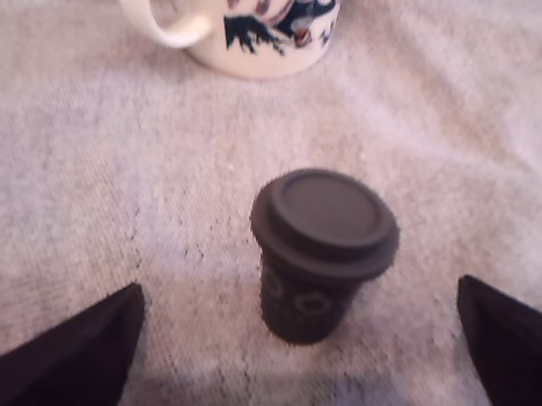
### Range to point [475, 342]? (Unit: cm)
around 12.2 centimeters

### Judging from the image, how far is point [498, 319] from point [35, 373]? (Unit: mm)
around 88 millimeters

